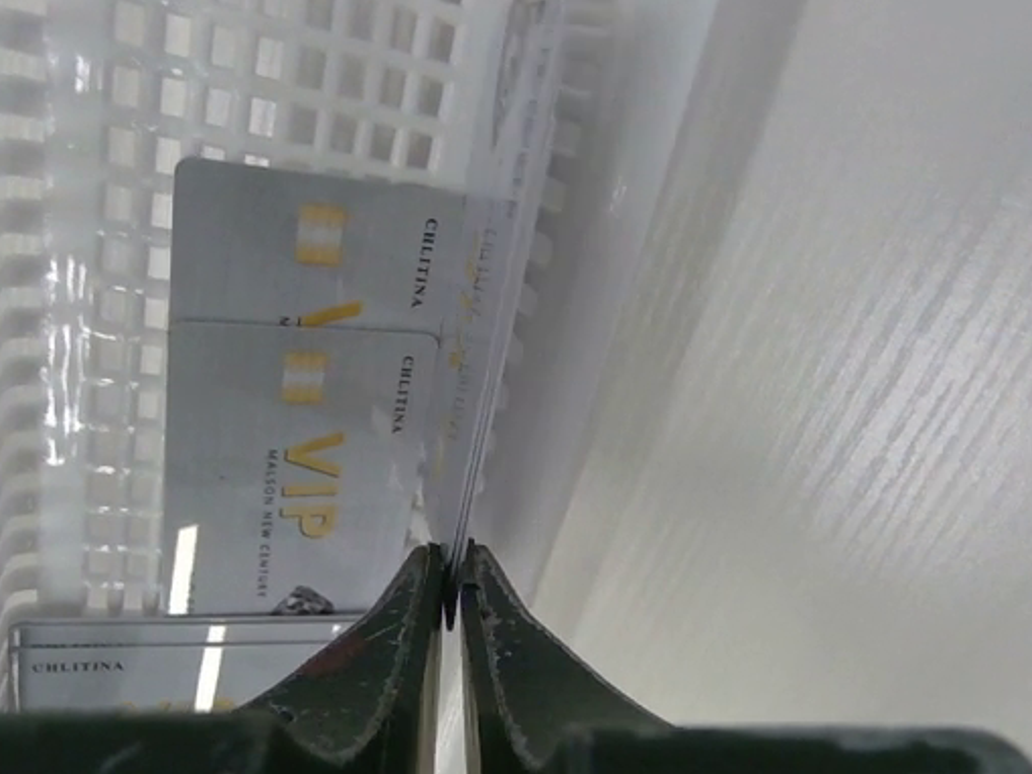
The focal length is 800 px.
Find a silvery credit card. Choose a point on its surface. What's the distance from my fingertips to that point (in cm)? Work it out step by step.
Where the fingertips would meet: pixel (452, 560), depth ≈ 14.9 cm
Silvery credit card: pixel (295, 424), depth ≈ 15.5 cm
Ahead = object depth − fingertip depth = 15.5 − 14.9 = 0.6 cm
Right of the fingertips ≈ -3.1 cm
Down from the fingertips ≈ -2.6 cm
Total distance = √(ahead² + right² + down²) = √(0.6² + (-3.1)² + (-2.6)²) = 4.1 cm
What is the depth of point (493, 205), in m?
0.142
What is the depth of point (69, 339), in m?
0.144
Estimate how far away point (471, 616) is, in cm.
10.7
